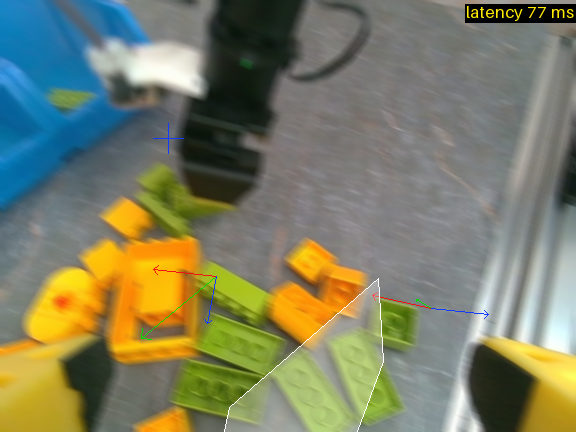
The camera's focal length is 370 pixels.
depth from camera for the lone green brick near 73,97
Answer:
approx. 47.0 centimetres
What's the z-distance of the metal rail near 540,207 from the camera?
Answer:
approx. 37.9 centimetres
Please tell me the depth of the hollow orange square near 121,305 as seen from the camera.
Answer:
approx. 30.1 centimetres
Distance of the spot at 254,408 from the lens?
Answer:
approx. 26.6 centimetres
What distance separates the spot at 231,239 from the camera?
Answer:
approx. 36.6 centimetres
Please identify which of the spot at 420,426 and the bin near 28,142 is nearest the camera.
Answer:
the spot at 420,426
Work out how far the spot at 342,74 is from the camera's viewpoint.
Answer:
approx. 52.0 centimetres
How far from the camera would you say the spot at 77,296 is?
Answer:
approx. 30.2 centimetres
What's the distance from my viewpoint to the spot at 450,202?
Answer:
approx. 38.6 centimetres
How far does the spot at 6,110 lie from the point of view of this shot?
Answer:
approx. 42.2 centimetres
